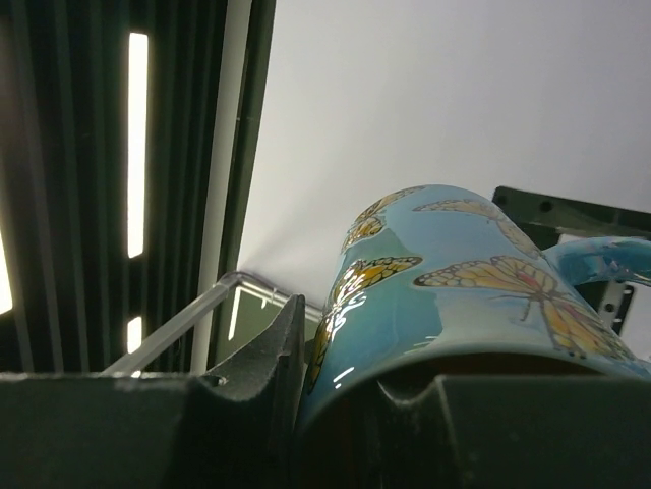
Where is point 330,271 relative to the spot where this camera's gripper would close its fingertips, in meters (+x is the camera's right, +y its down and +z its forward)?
(0.003, 0.036, 0.829)

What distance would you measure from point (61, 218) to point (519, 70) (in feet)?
6.865

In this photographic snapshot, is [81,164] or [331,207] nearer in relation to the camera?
[331,207]

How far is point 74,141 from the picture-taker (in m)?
1.867

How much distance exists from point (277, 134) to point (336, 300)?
0.835 meters

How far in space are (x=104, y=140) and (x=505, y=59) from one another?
1985 millimetres

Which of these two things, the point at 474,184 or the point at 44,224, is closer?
the point at 474,184

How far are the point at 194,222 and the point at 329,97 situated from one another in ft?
7.347

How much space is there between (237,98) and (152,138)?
2.059ft

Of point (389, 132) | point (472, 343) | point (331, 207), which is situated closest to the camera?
point (472, 343)

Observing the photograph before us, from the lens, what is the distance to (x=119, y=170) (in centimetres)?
216.6

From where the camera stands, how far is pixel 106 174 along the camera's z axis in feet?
6.960

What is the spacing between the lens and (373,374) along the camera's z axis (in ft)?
0.252

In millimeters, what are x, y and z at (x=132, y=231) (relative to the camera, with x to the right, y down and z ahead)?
(-1179, -102, 2373)

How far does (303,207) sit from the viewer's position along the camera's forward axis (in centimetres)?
94.0

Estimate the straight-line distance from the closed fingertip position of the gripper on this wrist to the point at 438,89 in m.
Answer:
0.700

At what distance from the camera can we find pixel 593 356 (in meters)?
0.076

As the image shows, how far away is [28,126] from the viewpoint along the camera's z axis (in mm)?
1628

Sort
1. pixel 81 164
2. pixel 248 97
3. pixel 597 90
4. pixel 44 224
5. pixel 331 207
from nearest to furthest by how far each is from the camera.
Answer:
pixel 597 90
pixel 331 207
pixel 44 224
pixel 81 164
pixel 248 97

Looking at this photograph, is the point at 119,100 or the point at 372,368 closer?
the point at 372,368

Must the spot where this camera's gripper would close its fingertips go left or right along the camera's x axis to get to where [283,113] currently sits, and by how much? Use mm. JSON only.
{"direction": "left", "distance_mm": 100}

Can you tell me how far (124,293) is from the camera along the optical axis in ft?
8.123

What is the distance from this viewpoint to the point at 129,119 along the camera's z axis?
2.091m

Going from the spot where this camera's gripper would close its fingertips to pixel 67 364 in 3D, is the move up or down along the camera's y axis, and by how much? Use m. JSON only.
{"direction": "down", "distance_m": 0.649}

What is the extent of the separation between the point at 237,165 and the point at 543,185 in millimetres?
2465

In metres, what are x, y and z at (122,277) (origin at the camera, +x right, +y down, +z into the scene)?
(-1.269, 0.176, 2.427)

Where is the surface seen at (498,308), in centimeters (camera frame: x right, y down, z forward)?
(3.7, 1.3, 8.8)
